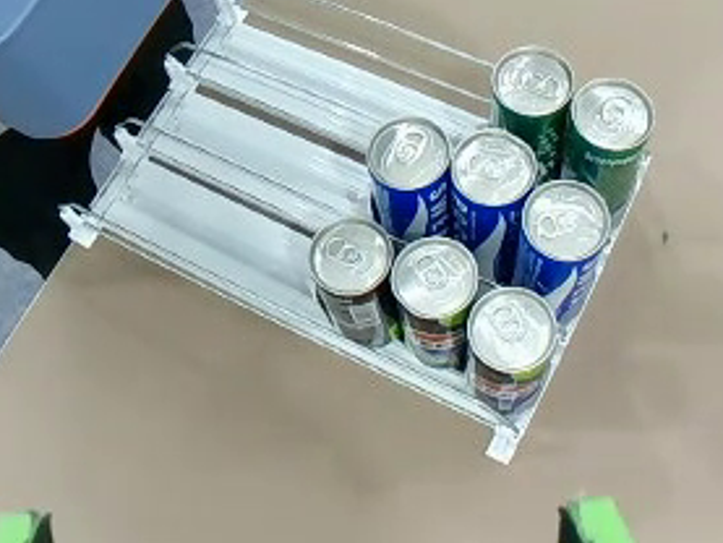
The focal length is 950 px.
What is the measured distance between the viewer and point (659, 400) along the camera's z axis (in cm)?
63.6

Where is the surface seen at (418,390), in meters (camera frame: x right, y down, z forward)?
(0.040, 0.082, 0.648)

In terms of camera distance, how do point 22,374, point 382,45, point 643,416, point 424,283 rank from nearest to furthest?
point 424,283 → point 643,416 → point 22,374 → point 382,45

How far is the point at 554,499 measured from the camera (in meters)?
0.619

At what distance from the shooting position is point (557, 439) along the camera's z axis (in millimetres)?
634

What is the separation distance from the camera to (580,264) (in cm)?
54.0

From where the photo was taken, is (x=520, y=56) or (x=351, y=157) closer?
(x=520, y=56)

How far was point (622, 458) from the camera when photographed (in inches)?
24.58

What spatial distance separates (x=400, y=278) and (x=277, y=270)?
0.162 metres

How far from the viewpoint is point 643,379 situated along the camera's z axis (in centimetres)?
64.2

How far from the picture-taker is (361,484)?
635mm

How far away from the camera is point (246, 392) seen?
2.182 feet

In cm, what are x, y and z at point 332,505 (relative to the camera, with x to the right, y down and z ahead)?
(-1.9, 16.0, 63.1)

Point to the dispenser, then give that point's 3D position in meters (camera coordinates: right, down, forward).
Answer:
[241, 121], at (-0.096, -0.120, 0.741)

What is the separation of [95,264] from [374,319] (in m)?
0.249

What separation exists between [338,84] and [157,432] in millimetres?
307

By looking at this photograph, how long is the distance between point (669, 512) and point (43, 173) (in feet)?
2.027

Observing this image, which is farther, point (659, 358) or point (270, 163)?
point (270, 163)
